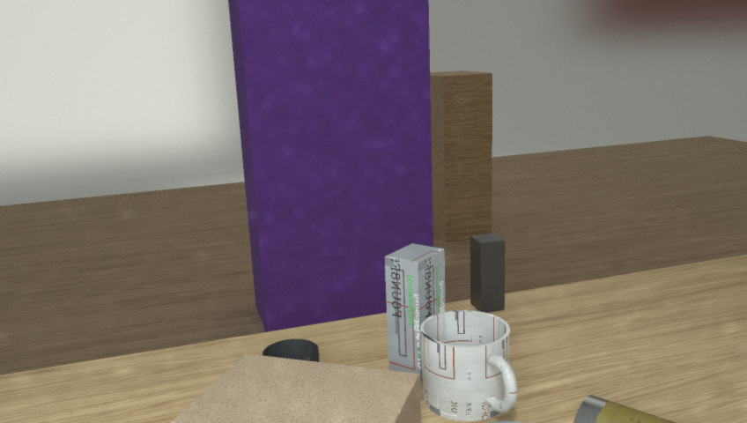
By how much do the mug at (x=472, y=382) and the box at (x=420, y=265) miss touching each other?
1.0 centimeters
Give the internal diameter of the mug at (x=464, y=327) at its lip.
7.1 centimeters
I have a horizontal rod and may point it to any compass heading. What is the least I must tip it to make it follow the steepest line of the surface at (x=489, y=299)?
90°
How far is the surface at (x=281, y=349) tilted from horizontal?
89°
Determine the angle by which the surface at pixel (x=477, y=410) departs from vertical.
3°
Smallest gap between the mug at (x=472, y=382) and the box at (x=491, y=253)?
15.3 centimeters
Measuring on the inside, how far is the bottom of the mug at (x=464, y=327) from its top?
6.6 centimeters
